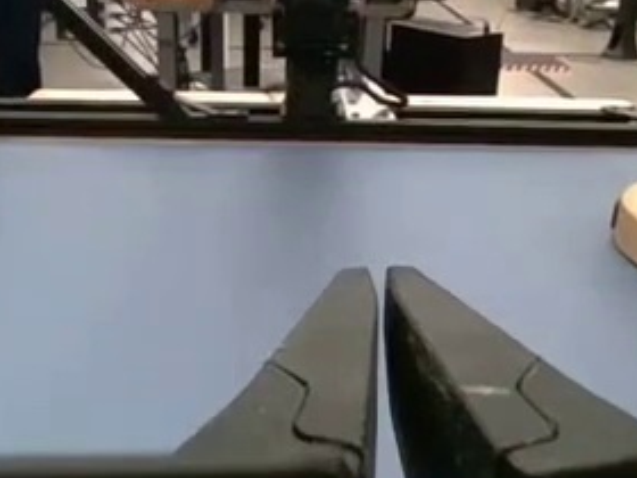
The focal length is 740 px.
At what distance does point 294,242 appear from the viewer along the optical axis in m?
0.536

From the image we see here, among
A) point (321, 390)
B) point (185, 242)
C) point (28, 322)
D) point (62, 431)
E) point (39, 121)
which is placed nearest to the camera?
point (321, 390)

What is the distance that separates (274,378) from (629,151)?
75.1 centimetres

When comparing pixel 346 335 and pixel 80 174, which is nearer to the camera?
pixel 346 335

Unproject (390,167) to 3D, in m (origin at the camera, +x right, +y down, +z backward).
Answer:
(0.065, -0.067, -0.682)

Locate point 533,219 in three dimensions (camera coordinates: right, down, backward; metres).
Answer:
(0.168, -0.016, -0.585)

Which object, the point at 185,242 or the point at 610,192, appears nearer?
the point at 185,242

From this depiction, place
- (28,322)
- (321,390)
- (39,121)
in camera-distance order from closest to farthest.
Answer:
(321,390) < (28,322) < (39,121)

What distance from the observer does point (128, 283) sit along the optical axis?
47.5 cm

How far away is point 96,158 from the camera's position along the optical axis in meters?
0.690

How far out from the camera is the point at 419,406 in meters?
0.081

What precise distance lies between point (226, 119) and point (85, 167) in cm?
15.3

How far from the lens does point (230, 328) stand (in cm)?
43.2

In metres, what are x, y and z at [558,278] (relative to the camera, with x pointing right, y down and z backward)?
(0.158, 0.026, -0.496)

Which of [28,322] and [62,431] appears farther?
[28,322]

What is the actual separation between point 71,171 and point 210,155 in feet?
0.422

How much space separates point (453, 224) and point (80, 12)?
0.426m

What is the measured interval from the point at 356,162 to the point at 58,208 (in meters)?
0.270

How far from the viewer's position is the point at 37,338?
419 mm

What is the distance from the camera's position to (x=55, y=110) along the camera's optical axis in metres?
0.771

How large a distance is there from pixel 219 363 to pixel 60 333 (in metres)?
0.096

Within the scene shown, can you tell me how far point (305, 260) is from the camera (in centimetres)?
51.1

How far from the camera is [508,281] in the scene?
0.491 m
